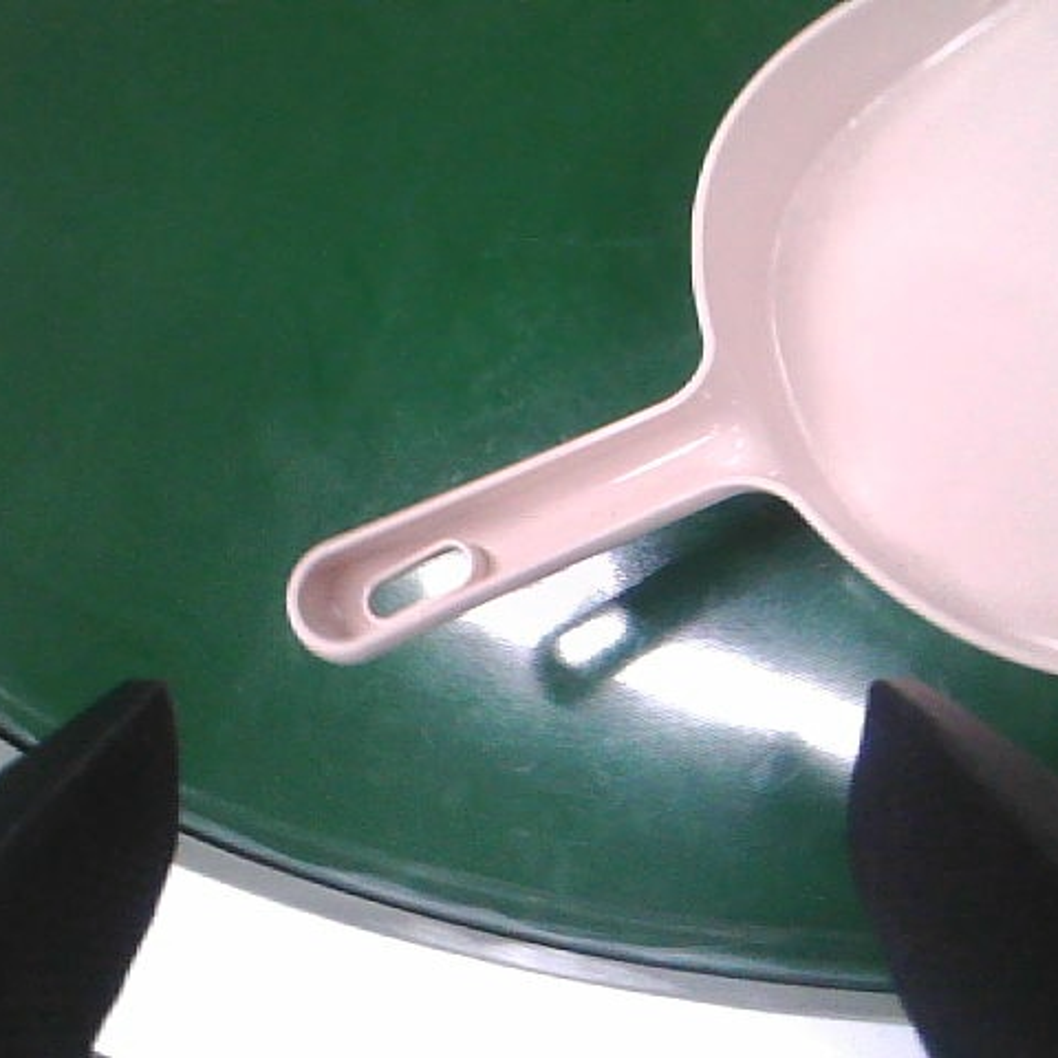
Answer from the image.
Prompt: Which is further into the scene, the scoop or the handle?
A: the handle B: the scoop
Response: B

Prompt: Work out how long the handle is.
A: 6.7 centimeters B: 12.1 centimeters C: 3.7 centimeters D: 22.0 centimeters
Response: B

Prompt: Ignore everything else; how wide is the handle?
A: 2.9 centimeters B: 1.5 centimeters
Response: A

